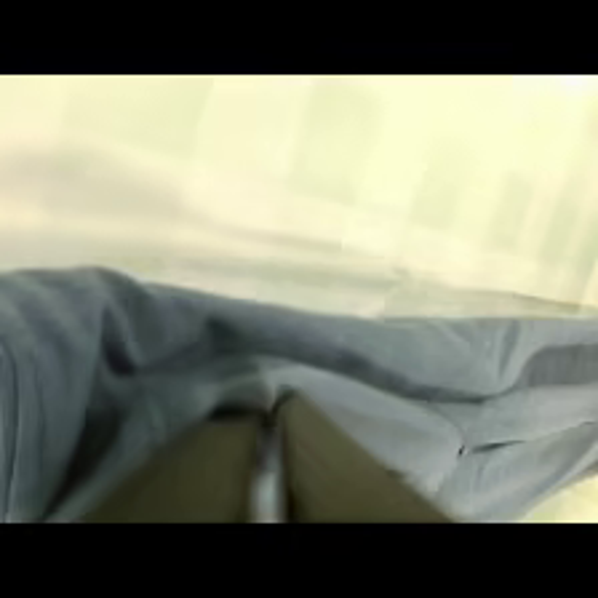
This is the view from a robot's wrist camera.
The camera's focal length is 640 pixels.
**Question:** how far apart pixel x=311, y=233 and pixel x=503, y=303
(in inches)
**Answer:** 7.4in.

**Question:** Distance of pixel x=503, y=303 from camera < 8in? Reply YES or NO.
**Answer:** NO.

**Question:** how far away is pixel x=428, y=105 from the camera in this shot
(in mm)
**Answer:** 266mm.

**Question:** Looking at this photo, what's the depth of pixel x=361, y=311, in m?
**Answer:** 0.276m.

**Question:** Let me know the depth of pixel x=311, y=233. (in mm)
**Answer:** 238mm.

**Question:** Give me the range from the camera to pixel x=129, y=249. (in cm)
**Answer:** 18.5cm.

